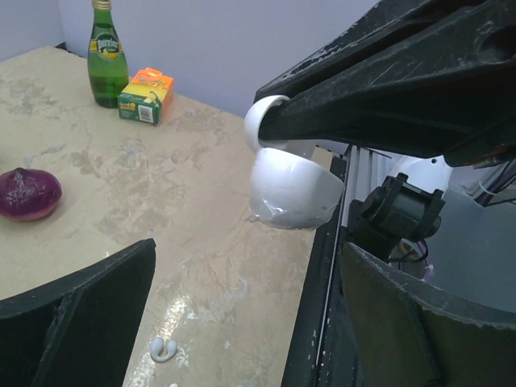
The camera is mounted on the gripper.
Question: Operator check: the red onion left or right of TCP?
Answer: left

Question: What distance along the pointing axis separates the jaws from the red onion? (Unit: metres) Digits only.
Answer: 0.177

